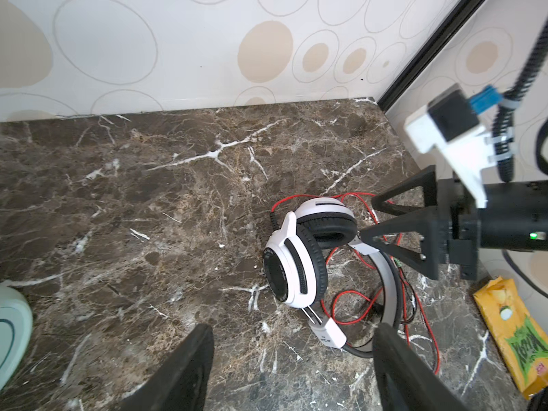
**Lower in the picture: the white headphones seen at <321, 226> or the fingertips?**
The fingertips

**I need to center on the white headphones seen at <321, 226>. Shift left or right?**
Right

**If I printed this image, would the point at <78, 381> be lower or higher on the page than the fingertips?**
Lower

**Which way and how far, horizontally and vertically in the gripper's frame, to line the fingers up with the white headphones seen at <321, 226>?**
41 millimetres right, then 70 millimetres down

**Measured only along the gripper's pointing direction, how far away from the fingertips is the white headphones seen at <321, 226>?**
197 millimetres

